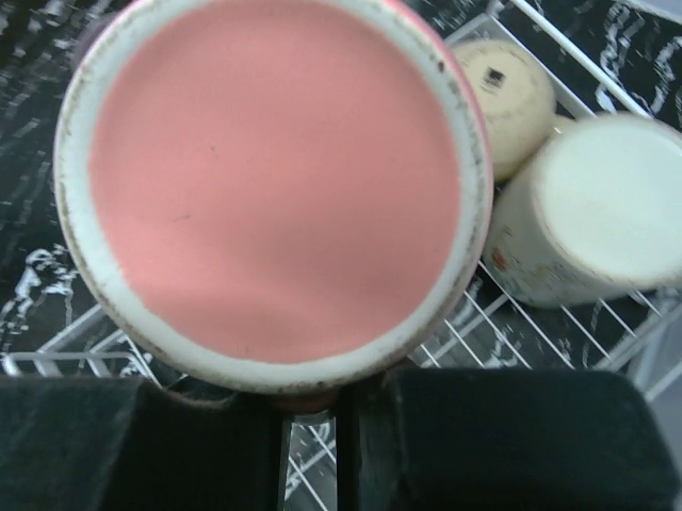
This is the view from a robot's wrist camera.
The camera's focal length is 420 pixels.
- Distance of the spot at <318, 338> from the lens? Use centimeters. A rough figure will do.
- The depth is 7 cm.
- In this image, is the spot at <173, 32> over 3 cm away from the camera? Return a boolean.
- true
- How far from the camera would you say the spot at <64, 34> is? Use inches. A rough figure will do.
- I'd estimate 18 in.
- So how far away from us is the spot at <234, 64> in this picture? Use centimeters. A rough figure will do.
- 6 cm or so.
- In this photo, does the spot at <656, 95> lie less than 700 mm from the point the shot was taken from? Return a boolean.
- true
